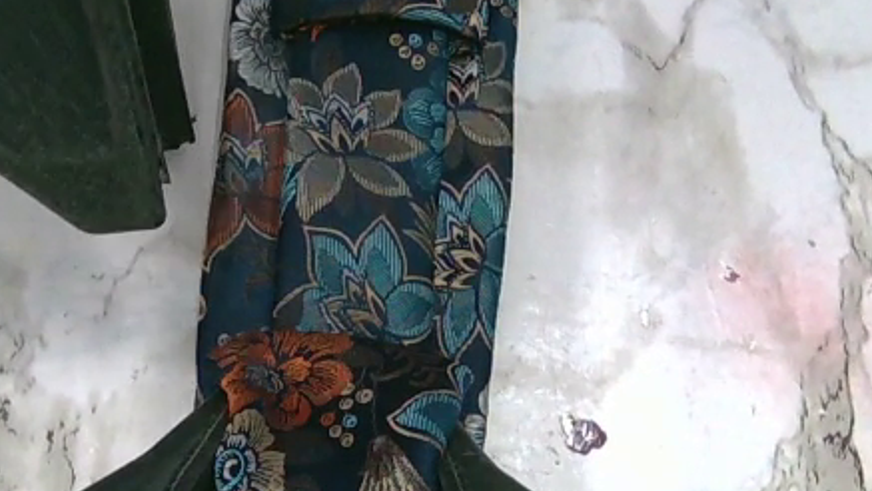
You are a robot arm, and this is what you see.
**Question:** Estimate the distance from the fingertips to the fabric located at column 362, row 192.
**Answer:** 4.6 centimeters

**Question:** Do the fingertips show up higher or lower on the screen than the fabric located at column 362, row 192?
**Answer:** lower

